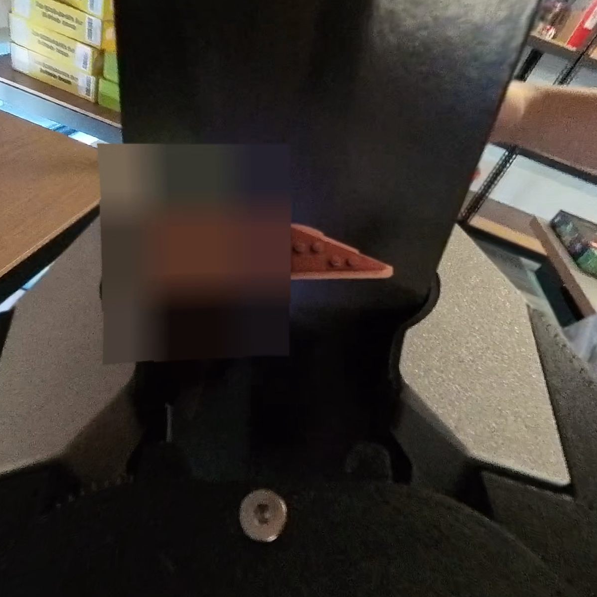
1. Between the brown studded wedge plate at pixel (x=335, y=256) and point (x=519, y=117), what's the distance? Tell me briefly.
approx 451 millimetres
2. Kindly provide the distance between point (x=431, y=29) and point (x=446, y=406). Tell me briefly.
About 63 millimetres, straight-line.
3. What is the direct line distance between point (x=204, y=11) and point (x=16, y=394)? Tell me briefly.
Straight line: 74 millimetres.
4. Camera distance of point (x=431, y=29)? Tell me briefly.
That's 62 millimetres.
